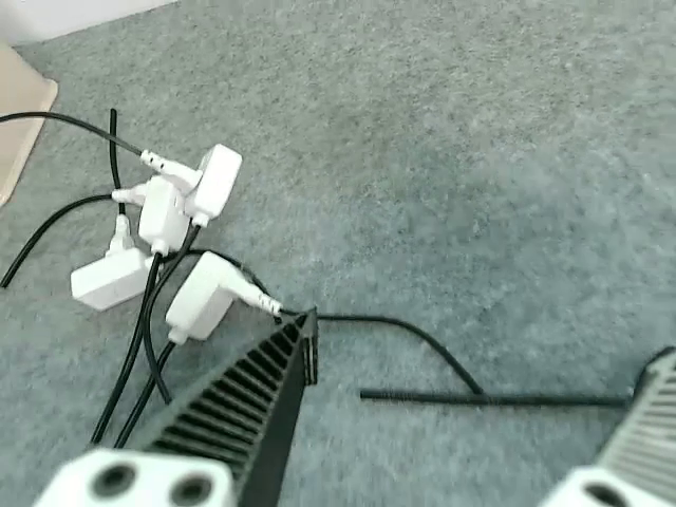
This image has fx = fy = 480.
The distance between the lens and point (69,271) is 35 cm.
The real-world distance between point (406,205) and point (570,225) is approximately 9 cm.
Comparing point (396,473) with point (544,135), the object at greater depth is point (544,135).
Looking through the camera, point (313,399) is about 26 cm away.
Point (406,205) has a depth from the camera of 30 cm.
